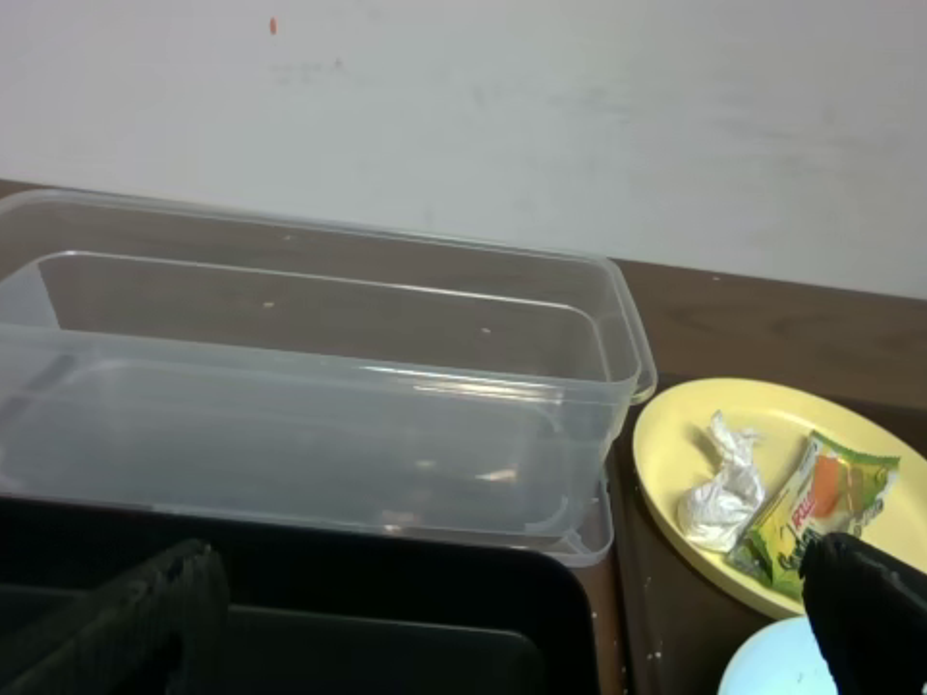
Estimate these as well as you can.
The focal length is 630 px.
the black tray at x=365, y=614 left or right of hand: left
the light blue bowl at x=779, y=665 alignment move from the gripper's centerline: right by 3.9 inches; down by 5.2 inches
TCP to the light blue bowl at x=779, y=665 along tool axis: 3.2 inches
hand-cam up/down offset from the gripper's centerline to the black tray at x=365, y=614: down by 5.6 inches
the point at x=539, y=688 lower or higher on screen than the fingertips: lower
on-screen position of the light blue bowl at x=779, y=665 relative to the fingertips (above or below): below
